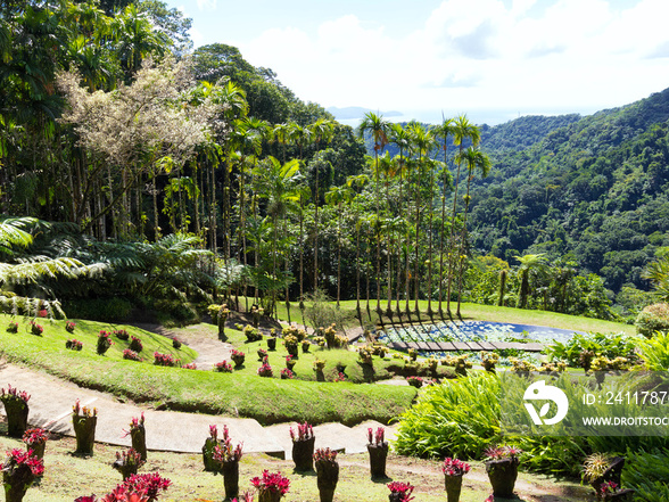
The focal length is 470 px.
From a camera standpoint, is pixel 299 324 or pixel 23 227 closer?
pixel 23 227

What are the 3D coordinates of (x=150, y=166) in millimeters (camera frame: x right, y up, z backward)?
(-6972, 3193, -17567)

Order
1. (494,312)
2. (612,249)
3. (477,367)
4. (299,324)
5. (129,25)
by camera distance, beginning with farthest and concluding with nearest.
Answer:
(612,249), (494,312), (299,324), (129,25), (477,367)

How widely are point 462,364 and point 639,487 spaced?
864 centimetres

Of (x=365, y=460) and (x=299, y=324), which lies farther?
(x=299, y=324)

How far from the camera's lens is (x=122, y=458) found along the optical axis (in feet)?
14.5

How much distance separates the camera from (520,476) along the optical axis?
17.6ft

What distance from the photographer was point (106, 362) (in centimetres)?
804

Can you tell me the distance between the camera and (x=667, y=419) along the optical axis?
5.30 metres

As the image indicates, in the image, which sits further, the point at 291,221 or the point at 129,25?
the point at 291,221

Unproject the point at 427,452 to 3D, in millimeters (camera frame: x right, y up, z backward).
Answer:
(1257, -2736, -6407)

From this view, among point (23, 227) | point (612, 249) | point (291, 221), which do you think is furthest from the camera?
point (612, 249)

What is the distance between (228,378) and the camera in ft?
27.4

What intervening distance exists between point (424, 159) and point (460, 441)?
22.5 meters

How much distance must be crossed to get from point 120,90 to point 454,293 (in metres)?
28.7

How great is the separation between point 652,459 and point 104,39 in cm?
2765

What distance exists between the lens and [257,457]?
5.83 m

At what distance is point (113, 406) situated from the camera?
6570 millimetres

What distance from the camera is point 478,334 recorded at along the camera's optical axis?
24.7 m

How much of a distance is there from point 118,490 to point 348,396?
20.8 ft

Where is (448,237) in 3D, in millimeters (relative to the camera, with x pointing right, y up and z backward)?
(9169, 1099, -37944)

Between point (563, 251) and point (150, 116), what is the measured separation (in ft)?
211

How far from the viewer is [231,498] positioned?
417 centimetres
